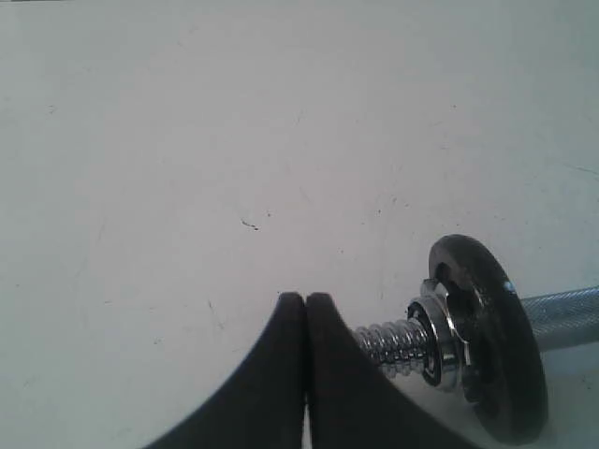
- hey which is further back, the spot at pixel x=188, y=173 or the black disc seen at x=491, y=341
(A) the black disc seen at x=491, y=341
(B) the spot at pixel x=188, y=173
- (B)
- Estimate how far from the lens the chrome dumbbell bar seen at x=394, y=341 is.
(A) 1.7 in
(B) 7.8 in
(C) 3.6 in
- (B)
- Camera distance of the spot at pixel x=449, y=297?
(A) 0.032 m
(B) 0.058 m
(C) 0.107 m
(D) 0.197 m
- (D)
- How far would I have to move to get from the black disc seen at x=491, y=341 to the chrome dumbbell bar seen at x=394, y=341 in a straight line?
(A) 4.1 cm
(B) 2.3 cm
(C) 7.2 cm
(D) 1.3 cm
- (A)
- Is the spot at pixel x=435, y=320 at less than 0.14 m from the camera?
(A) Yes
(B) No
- (B)
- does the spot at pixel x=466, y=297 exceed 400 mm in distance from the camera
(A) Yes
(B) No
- (B)
